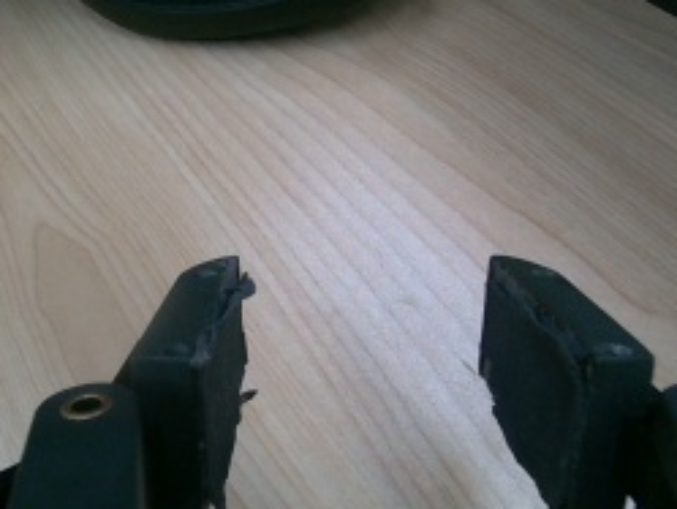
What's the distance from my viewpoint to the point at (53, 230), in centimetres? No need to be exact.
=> 20
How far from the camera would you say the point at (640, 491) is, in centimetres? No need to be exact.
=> 7
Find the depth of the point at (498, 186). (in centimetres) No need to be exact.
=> 19
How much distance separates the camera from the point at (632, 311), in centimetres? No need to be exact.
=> 16
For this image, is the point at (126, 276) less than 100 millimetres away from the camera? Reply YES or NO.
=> NO
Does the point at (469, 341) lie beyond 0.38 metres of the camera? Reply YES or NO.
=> NO
